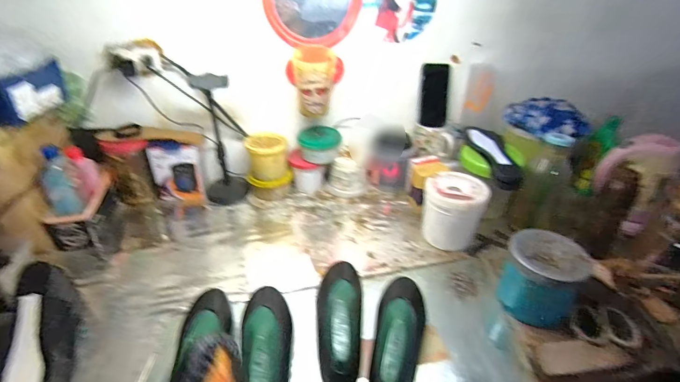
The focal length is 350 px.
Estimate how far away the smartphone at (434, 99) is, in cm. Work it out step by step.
Edge pixels: (436, 63), (431, 127)
Real span parallel to the image plane: about 17.1 cm
Span in the image = sqrt((436 - 431)^2 + (127 - 63)^2) = 64 px
Depth = focal length * real span / span in the image = 350 * 17.1 / 64 = 93.5 cm
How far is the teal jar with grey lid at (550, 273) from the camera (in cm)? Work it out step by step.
Edge pixels: (556, 232), (532, 326)
Real span parallel to the image plane: about 17.0 cm
Span in the image = sqrt((556 - 532)^2 + (326 - 232)^2) = 97 px
Depth = focal length * real span / span in the image = 350 * 17.0 / 97 = 61.3 cm
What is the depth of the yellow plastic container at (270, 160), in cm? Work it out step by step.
Edge pixels: (266, 131), (266, 188)
Real span parallel to the image plane: about 14.6 cm
Span in the image = 188 - 131 = 57 px
Depth = focal length * real span / span in the image = 350 * 14.6 / 57 = 89.6 cm
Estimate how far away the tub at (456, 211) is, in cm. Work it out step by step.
Edge pixels: (456, 171), (456, 251)
Real span parallel to the image plane: about 17.5 cm
Span in the image = 251 - 171 = 80 px
Depth = focal length * real span / span in the image = 350 * 17.5 / 80 = 76.6 cm
